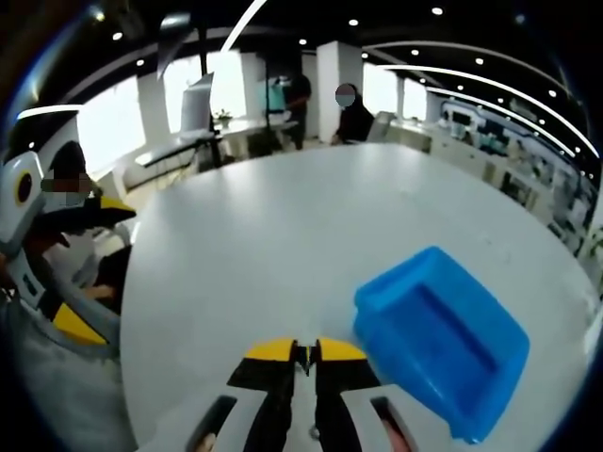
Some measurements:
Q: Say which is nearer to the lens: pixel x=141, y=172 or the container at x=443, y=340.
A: the container at x=443, y=340
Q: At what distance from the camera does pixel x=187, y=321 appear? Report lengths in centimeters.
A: approx. 18.3 cm
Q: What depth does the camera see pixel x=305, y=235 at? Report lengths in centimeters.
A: approx. 29.9 cm
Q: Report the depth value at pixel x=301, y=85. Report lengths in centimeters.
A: approx. 178.9 cm
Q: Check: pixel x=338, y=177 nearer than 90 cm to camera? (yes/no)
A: yes
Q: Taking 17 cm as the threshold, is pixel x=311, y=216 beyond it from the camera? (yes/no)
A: yes
